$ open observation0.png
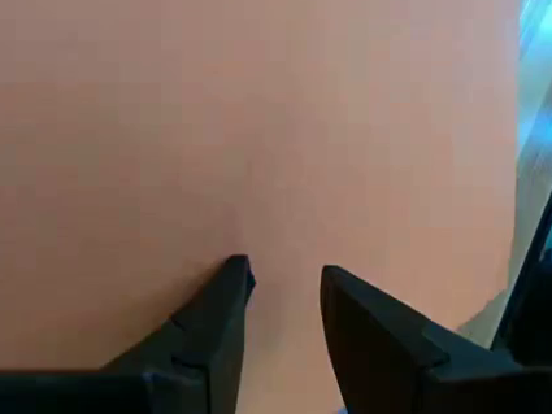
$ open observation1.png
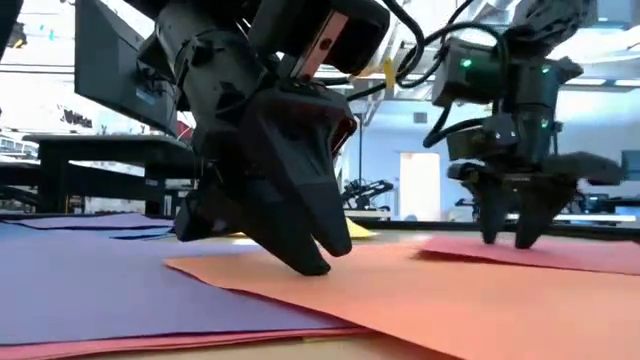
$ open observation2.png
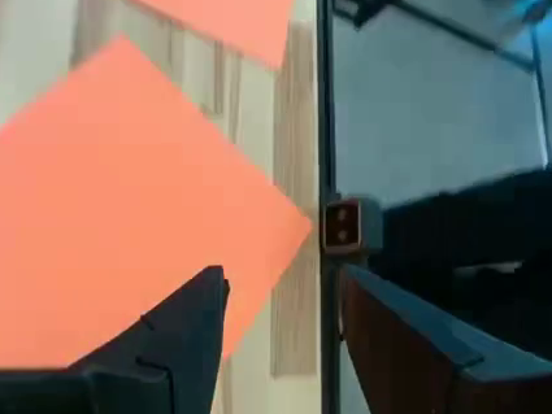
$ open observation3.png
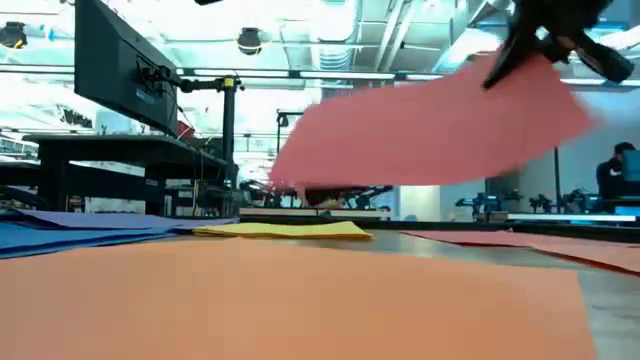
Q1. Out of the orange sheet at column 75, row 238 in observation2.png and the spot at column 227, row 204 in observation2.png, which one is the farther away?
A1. the spot at column 227, row 204 in observation2.png

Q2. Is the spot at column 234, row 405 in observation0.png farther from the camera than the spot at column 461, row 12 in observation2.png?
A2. no

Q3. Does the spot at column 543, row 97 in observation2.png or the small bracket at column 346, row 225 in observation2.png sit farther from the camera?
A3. the spot at column 543, row 97 in observation2.png

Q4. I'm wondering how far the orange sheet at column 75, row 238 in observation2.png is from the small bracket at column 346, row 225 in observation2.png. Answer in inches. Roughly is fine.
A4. 9 inches

